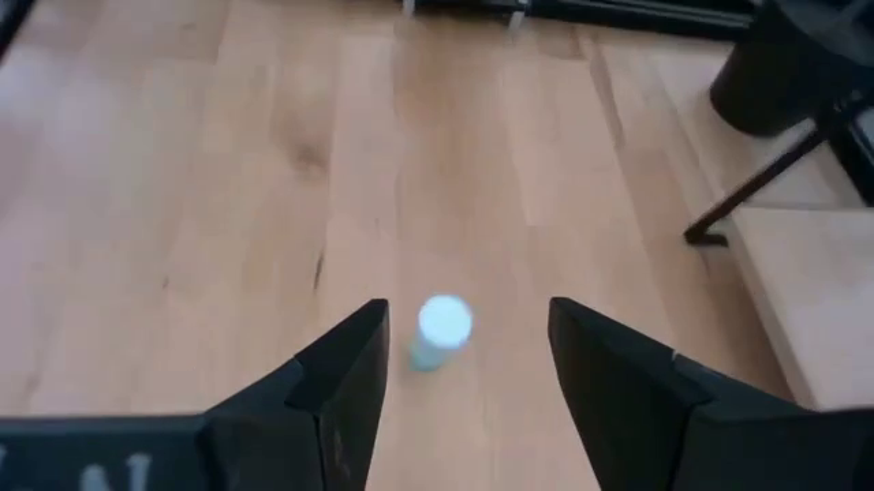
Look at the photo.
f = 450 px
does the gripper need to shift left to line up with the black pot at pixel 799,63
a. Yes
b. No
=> b. No
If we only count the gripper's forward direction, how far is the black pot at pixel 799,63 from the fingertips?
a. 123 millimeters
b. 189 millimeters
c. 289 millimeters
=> c. 289 millimeters
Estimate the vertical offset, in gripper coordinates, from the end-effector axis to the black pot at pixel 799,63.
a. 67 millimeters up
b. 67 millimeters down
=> a. 67 millimeters up
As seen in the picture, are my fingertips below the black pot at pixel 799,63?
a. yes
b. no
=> a. yes
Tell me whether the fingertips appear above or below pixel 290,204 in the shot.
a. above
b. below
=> b. below
